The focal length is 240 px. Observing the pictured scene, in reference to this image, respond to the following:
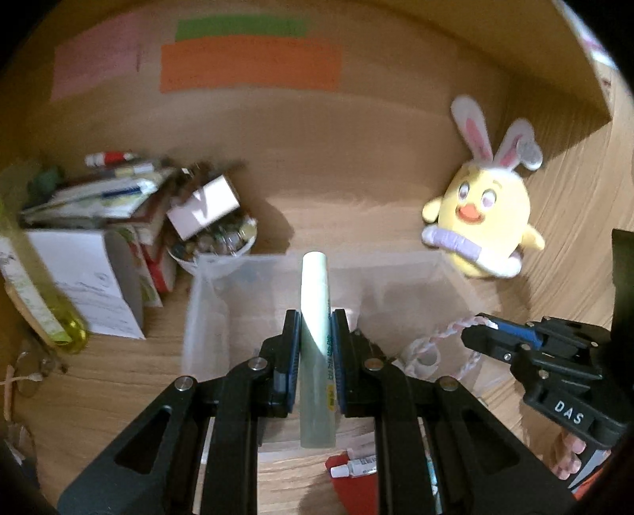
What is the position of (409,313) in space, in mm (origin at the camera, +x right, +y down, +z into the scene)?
(112, 69, 272)

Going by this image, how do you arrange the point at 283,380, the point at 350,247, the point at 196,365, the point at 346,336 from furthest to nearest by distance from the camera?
1. the point at 350,247
2. the point at 196,365
3. the point at 346,336
4. the point at 283,380

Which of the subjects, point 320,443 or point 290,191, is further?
point 290,191

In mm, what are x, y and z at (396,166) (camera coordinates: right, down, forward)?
(119, -133, 329)

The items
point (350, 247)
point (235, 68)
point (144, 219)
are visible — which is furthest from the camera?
point (350, 247)

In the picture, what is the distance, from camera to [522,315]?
0.921 ft

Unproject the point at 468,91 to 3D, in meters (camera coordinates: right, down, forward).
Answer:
(0.235, -0.255, 0.257)

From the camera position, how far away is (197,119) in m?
0.221

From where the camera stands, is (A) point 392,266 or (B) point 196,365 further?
(A) point 392,266

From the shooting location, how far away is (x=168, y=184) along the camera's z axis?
0.218m

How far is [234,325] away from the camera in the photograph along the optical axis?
0.233m

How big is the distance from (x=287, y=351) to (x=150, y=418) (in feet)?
0.183

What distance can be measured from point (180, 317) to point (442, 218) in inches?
15.18

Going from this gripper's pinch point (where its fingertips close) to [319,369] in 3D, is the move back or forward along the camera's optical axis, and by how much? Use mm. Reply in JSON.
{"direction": "back", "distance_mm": 32}

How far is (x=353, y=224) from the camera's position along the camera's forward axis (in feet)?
1.241

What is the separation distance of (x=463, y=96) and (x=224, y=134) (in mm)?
335

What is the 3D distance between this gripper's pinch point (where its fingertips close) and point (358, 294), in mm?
143

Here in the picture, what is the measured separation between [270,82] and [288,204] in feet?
0.540

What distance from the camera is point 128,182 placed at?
0.160 metres

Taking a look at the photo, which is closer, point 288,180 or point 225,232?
point 225,232

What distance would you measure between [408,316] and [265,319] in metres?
0.164

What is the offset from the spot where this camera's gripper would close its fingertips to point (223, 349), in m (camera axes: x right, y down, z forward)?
(-0.086, 0.051, 0.071)

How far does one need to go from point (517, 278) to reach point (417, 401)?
412mm

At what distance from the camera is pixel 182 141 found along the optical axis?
230mm

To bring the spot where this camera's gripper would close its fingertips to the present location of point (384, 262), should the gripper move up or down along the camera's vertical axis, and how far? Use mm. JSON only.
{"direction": "up", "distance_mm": 28}

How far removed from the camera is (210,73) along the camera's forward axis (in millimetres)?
190

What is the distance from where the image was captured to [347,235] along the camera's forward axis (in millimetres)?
387
